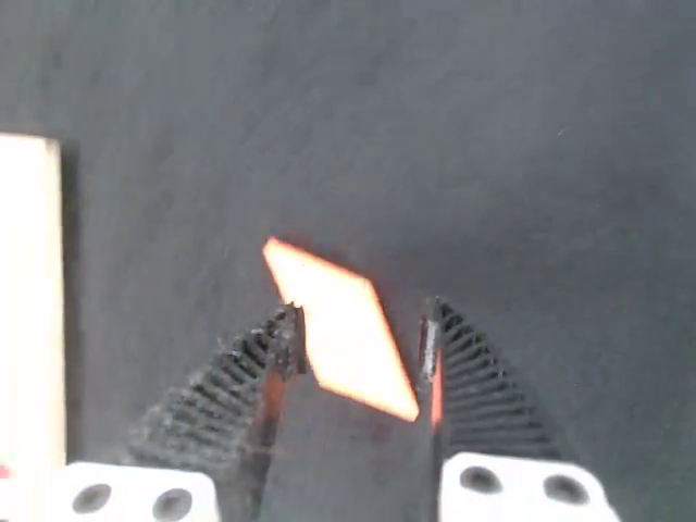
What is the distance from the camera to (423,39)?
15.8cm

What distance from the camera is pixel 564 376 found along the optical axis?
17.0 cm

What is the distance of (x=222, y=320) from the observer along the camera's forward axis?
162mm

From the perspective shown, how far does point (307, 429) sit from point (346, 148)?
3.72 inches

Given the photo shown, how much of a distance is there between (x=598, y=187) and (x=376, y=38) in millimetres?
88

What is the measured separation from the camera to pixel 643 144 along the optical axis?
6.49 inches

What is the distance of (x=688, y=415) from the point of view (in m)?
0.175

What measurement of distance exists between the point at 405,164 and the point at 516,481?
0.107m

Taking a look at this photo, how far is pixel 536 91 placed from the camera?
161mm

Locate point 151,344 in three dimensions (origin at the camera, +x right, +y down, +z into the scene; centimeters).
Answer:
(-6.2, 3.0, 16.2)

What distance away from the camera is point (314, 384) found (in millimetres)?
166

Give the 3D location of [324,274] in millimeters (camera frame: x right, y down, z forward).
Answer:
(-6, 7, 159)

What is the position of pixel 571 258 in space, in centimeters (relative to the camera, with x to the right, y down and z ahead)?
(7.7, 0.2, 16.7)

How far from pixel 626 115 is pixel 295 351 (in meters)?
0.133

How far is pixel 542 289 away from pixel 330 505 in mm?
103

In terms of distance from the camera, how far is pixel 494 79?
16.0cm

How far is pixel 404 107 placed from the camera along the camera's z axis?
159 millimetres

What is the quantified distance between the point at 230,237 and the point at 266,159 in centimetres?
2.8
